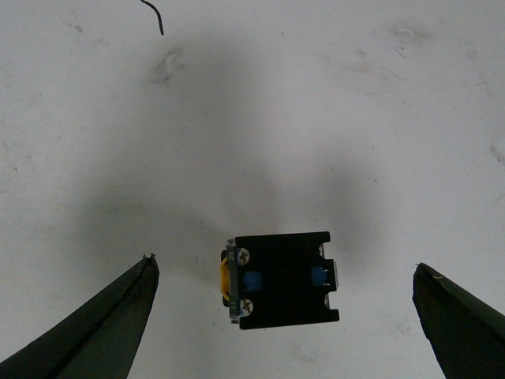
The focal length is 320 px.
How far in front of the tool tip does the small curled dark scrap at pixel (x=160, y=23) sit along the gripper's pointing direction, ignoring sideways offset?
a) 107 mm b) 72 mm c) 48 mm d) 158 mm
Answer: d
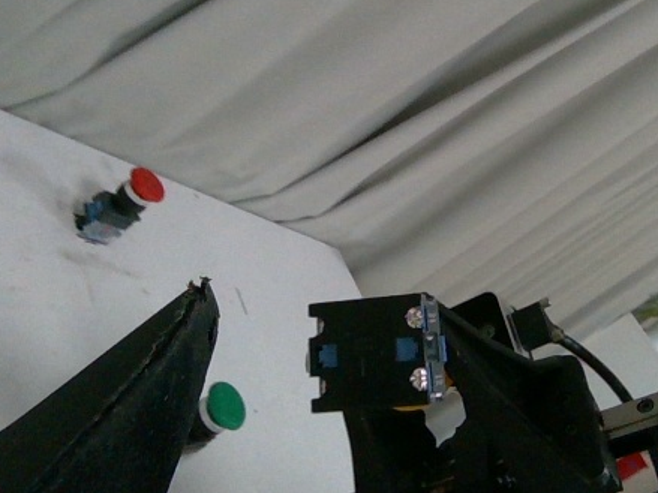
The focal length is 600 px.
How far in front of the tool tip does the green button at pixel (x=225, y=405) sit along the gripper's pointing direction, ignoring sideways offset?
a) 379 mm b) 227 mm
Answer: b
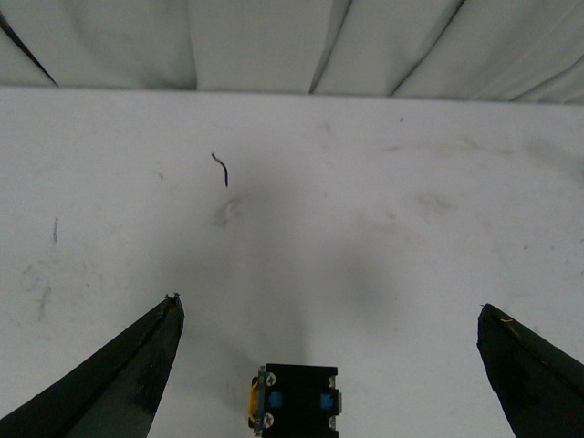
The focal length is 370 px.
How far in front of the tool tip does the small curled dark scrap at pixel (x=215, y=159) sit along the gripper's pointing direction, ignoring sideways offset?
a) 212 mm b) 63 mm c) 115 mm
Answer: a
